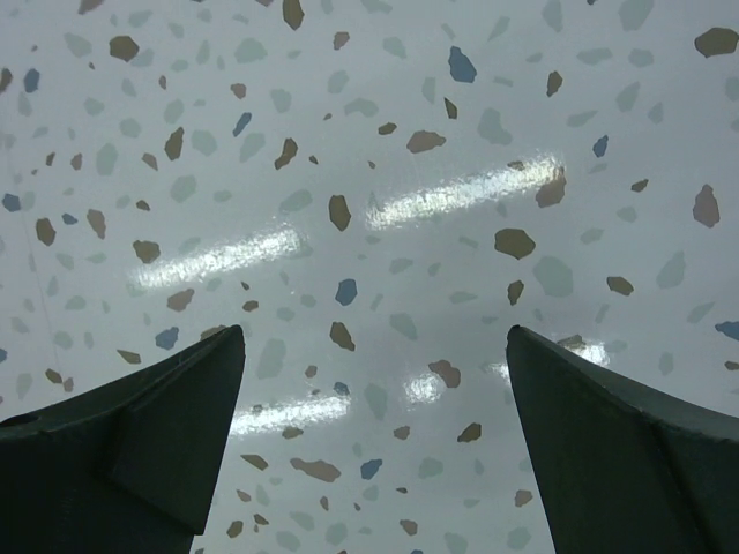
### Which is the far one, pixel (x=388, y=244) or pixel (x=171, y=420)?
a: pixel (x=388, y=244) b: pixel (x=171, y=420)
a

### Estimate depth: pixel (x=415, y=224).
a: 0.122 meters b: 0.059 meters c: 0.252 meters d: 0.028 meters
c

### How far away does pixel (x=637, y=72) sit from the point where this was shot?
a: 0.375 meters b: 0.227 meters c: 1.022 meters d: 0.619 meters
b

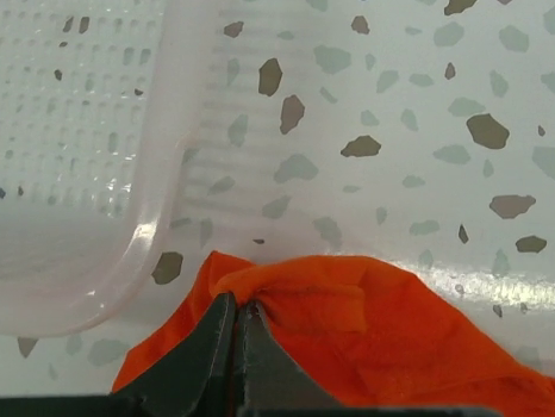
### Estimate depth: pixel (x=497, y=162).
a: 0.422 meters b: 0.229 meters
b

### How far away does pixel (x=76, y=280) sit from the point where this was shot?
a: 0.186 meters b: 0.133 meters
b

